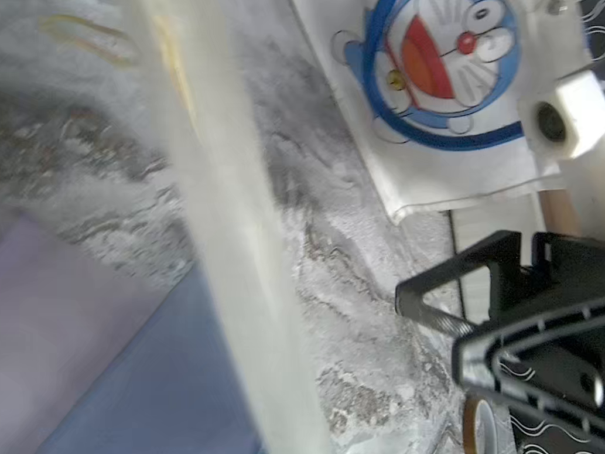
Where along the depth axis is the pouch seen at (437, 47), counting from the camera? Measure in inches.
11.5 in

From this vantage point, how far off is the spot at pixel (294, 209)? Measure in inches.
12.3 in

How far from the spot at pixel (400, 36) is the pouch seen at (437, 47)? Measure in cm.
3.0 cm

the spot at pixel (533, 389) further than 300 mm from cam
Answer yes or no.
no

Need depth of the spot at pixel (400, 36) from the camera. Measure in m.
0.297 m

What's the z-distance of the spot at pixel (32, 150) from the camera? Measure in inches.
7.4 in

